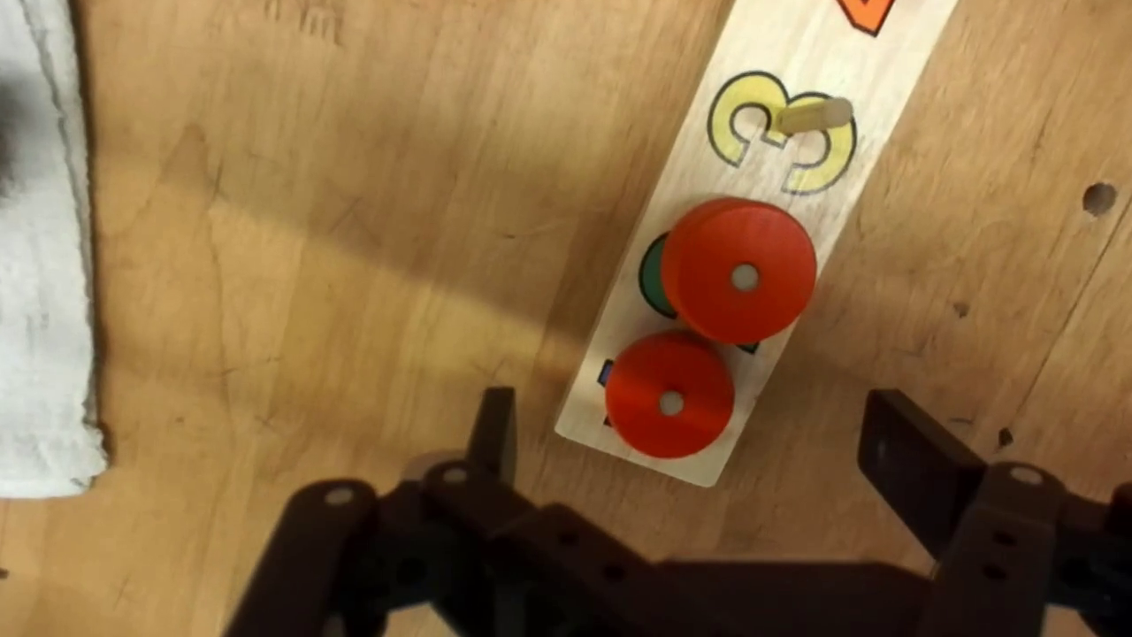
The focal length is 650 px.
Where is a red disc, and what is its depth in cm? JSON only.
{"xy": [669, 390], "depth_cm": 18.0}
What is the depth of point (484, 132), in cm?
18.5
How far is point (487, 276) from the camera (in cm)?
19.5
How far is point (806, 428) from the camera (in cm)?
20.8
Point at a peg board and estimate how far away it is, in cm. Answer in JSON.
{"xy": [807, 51], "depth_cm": 17.0}
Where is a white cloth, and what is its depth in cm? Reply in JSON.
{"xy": [53, 458], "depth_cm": 20.0}
